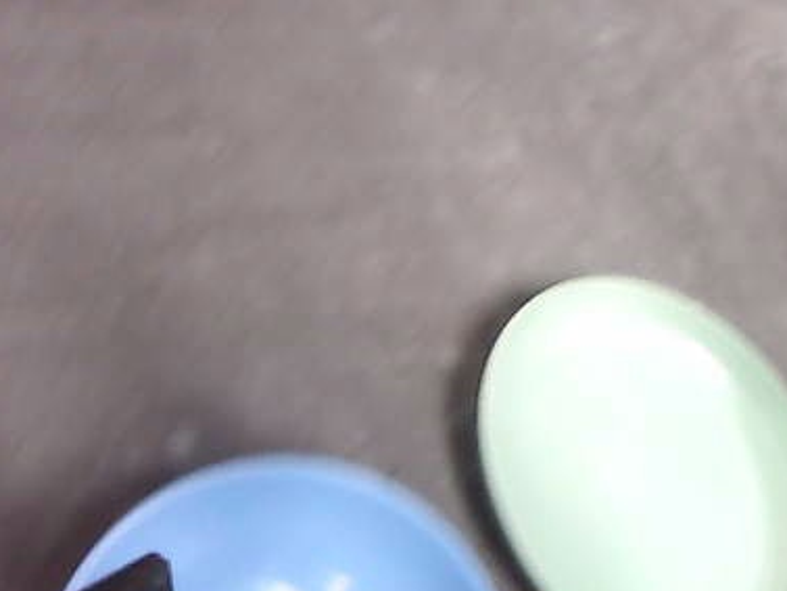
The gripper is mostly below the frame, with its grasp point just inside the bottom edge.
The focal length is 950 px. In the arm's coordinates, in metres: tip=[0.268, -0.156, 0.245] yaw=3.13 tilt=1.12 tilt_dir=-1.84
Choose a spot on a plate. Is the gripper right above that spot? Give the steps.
Plate: at (658, 485)
Spot straight below the gripper: below the picture
Gap right in the picture ≈ 0.175 m
Gap up in the picture ≈ 0.176 m
Picture right, in the arm's axes = (cos(yaw), sin(yaw)) = (cos(3.13), sin(3.13)) = (-1.000, 0.012)
Picture up, in the arm's axes = (-sin(yaw), cos(yaw)) = (-0.012, -1.000)
Move = gap right * picture right + gap up * picture up = 0.175 * (-1.000, 0.012) + 0.176 * (-0.012, -1.000) = (-0.177, -0.174) m
New position = tip + move = (0.268, -0.156) + (-0.177, -0.174) = (0.091, -0.330) m
Length of the move = sqrt((-0.177)^2 + (-0.174)^2) = 0.248 m
Lined up (within 0.02 m)? 0.248 >= 0.02, so no
